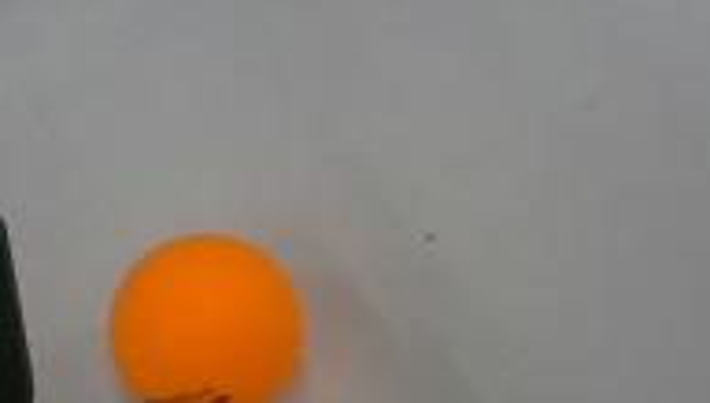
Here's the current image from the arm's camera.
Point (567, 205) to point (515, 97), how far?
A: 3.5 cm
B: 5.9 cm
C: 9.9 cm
A: 3.5 cm
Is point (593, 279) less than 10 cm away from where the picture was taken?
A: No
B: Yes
A: No
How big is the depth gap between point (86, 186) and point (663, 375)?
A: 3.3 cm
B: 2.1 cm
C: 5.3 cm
A: 3.3 cm
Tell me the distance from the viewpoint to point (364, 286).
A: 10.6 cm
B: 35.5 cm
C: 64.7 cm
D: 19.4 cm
D: 19.4 cm
